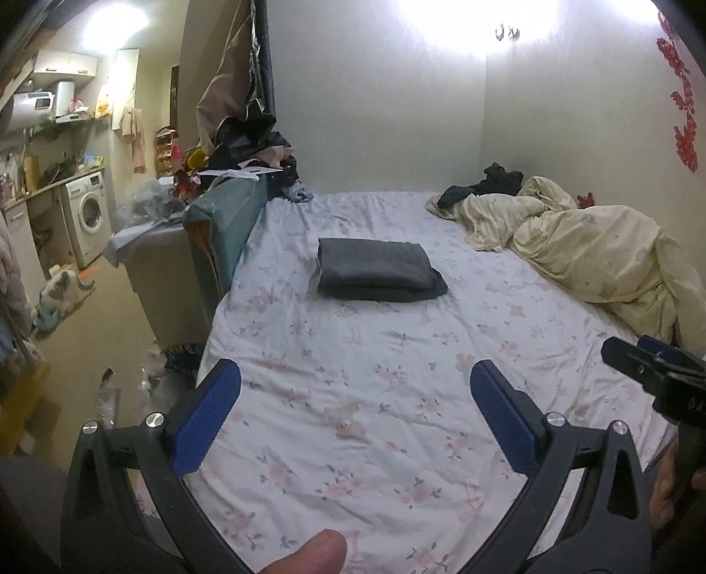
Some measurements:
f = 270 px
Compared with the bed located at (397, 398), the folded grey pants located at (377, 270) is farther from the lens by 22.5 cm.
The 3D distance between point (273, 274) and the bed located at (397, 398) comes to 39.7 cm.
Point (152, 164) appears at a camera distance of 221.7 cm.
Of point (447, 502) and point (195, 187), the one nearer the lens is point (447, 502).
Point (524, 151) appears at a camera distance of 122.3 cm.
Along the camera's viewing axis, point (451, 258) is 77.1 cm out.
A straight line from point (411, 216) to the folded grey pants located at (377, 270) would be 67.6 cm long.
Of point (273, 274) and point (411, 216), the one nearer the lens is point (273, 274).
